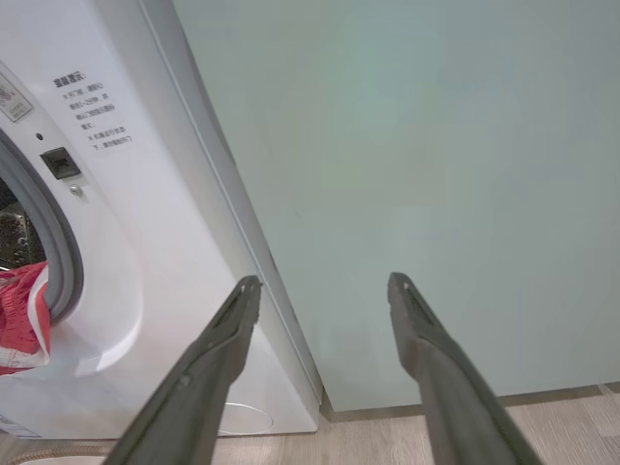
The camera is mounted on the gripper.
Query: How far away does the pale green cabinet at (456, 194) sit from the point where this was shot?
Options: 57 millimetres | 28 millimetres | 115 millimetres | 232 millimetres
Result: 232 millimetres
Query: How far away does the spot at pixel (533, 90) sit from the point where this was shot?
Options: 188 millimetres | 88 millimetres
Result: 188 millimetres
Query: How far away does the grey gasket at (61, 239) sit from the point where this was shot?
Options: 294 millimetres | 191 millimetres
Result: 294 millimetres
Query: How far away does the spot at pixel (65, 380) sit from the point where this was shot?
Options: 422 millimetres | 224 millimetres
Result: 422 millimetres
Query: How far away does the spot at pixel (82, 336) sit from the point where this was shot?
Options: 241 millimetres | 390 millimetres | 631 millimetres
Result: 390 millimetres
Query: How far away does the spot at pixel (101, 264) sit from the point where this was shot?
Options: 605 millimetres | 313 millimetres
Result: 313 millimetres
